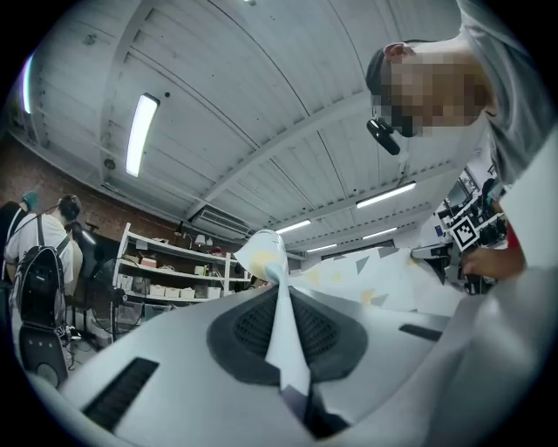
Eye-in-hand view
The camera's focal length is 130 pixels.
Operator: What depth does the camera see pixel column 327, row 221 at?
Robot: I'd estimate 363.5 centimetres.
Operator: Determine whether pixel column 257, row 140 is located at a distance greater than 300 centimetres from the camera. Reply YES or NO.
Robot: NO
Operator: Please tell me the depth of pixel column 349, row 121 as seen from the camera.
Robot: Maybe 125.4 centimetres.
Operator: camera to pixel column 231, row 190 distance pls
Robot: Maybe 230.7 centimetres.
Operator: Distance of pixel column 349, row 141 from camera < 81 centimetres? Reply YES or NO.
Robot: NO
